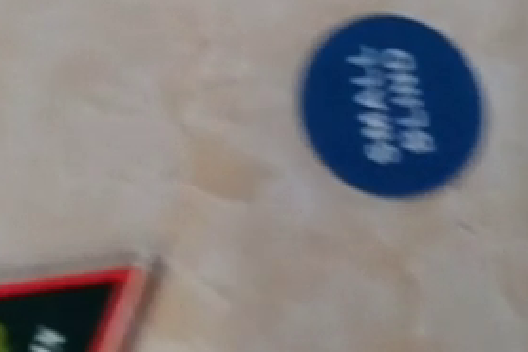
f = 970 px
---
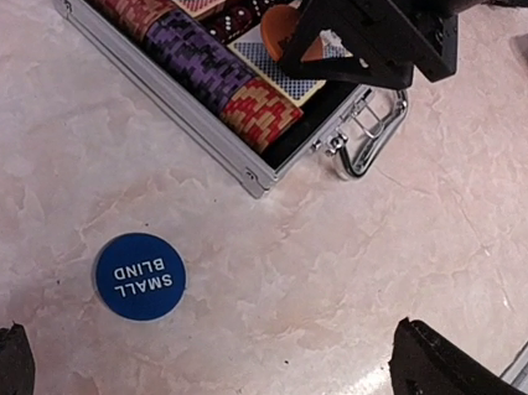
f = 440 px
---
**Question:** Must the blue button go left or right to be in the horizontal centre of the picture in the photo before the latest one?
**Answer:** Left.

